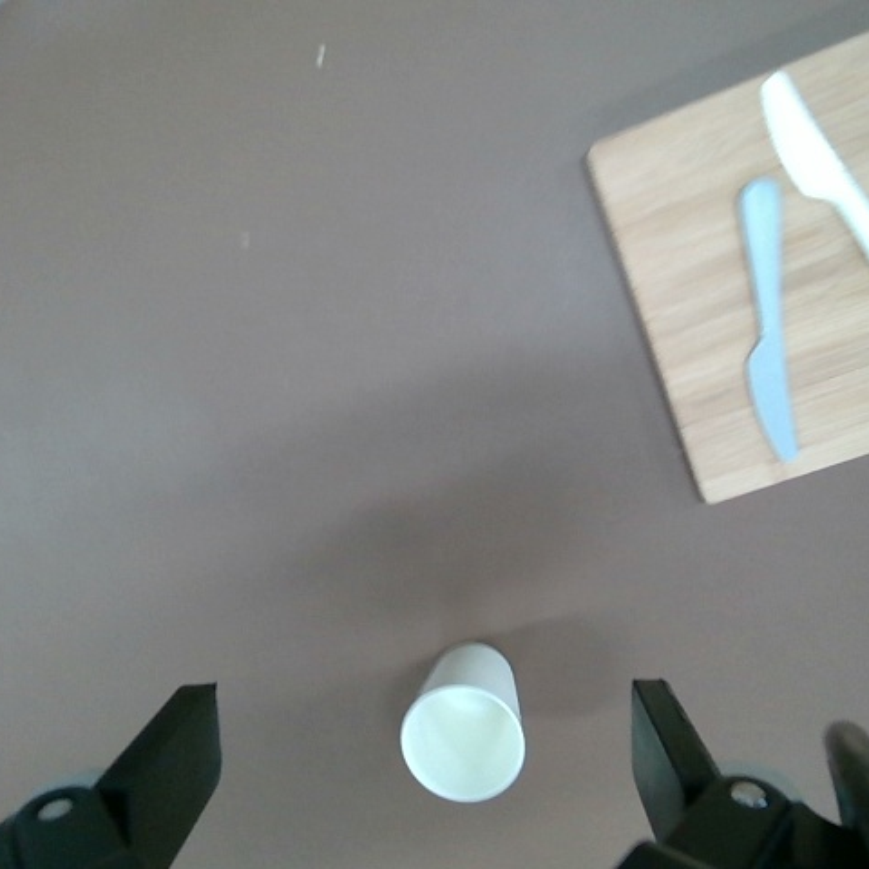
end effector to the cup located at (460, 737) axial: 0.26 m
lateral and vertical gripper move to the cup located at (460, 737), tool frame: right by 0.01 m / down by 0.16 m
